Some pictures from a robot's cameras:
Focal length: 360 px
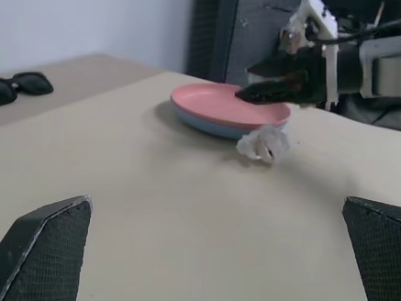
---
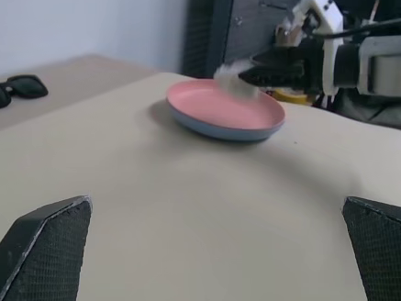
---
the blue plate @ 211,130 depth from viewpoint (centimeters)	50.2
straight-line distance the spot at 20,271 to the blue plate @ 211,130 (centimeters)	44.7
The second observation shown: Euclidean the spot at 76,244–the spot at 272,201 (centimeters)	32.2
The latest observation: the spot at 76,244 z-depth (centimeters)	8.8
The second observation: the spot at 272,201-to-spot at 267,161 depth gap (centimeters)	8.1
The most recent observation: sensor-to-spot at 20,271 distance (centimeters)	6.0
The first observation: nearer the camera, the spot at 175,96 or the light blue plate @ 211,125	light blue plate @ 211,125
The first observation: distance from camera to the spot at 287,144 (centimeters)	47.3
